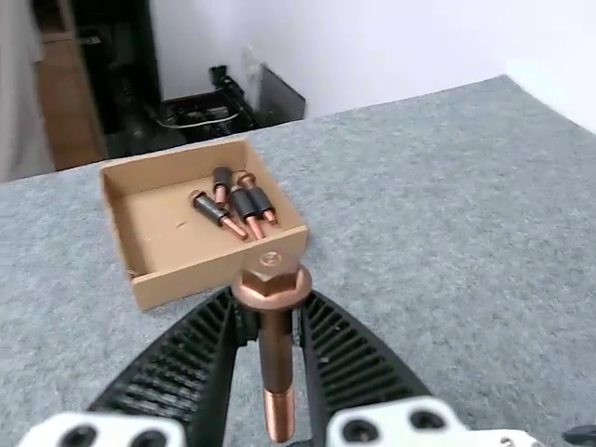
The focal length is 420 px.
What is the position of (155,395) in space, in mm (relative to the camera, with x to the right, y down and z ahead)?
(-26, 36, 86)

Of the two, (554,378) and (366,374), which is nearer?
(366,374)

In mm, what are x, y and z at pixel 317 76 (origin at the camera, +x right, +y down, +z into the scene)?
(86, -375, 1129)

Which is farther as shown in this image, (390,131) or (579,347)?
(390,131)

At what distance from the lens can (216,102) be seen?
5.524 feet

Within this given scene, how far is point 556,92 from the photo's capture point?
60.6 centimetres

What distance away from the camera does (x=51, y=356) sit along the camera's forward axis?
1.188ft

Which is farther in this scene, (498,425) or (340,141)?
(340,141)

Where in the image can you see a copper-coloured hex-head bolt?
[269, 346]

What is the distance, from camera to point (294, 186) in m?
0.518

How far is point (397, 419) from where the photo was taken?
0.074m

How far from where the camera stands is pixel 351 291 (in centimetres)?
39.5

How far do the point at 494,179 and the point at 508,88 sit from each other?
239mm

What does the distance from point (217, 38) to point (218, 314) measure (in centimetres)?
168.6

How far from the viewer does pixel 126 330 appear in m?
0.376

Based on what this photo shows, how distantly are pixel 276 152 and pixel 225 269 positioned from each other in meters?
0.234

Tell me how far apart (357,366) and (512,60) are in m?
0.704

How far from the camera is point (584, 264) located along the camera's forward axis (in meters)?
0.402
